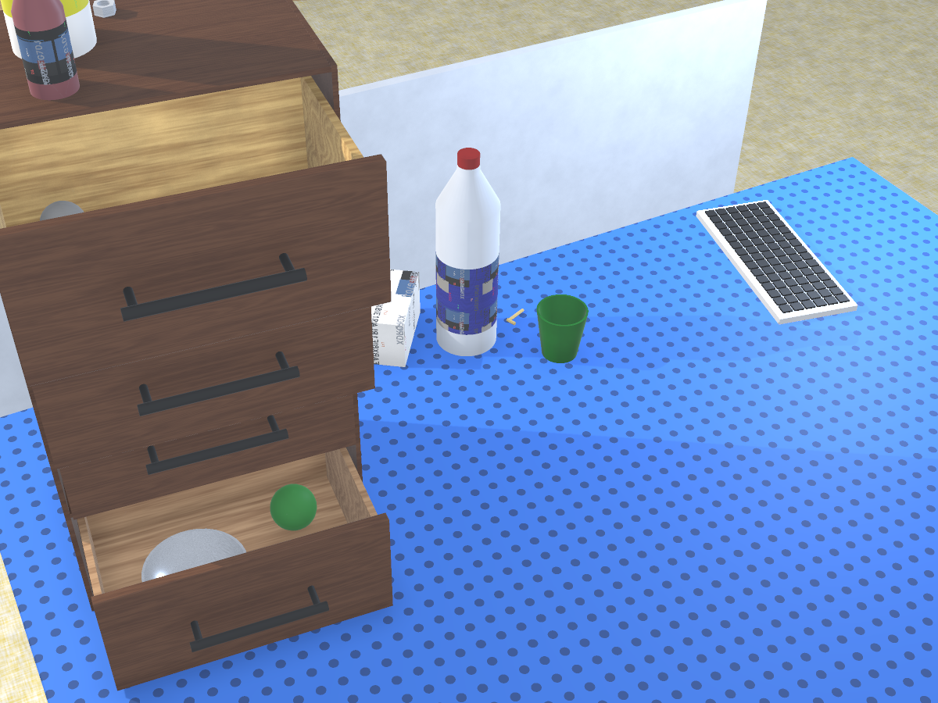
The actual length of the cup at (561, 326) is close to 0.10 m.
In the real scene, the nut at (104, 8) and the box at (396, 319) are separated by 0.66 m, point to point.
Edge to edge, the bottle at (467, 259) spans 0.09 m.
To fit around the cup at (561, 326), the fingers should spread 0.06 m.
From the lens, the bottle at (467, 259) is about 1.69 m away.
